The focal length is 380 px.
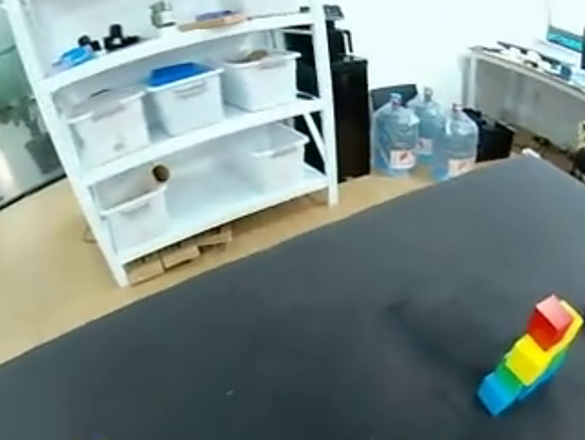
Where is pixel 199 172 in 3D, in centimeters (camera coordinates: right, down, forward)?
(-48.1, -26.1, 198.8)

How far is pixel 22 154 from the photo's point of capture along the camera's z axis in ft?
8.051

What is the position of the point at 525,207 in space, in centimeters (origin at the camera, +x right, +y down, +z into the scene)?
(42.4, -4.7, 61.1)

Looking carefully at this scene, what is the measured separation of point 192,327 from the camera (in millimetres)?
420

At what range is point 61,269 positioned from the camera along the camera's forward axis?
1713mm

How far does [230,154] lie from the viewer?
188.9cm

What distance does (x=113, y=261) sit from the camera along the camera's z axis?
4.924 feet

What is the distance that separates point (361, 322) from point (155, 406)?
24.1cm

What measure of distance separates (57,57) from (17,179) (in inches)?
64.38

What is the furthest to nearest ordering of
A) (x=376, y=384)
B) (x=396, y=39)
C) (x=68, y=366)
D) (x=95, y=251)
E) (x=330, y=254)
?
(x=396, y=39) > (x=95, y=251) > (x=330, y=254) > (x=68, y=366) > (x=376, y=384)

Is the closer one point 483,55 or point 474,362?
point 474,362

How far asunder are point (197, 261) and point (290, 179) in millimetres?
573

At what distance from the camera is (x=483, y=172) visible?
715 millimetres

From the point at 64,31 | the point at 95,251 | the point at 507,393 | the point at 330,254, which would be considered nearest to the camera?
the point at 507,393

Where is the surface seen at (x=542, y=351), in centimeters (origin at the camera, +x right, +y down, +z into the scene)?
(21.7, 9.5, 26.4)

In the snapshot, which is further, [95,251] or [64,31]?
[95,251]

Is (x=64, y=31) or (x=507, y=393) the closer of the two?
(x=507, y=393)

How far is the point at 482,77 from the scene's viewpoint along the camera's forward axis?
269.1 centimetres

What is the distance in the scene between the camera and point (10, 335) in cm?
134.8

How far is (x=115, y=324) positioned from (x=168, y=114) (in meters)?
1.104

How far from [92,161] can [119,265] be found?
1.566ft

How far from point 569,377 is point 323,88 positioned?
5.025 feet

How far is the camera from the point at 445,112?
1986 millimetres
